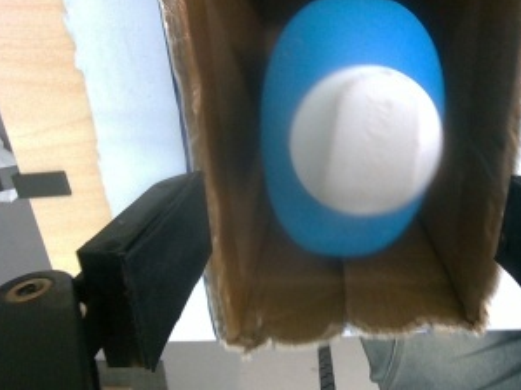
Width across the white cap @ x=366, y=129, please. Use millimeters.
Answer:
Roughly 40 millimeters.
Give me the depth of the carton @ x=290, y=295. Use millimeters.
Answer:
The carton @ x=290, y=295 sits about 151 millimeters away.
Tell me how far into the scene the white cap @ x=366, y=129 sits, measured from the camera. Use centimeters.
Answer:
Looks like 9.7 centimeters.
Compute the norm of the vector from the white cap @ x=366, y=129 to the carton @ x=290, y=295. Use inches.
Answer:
I'd say 3.3 inches.
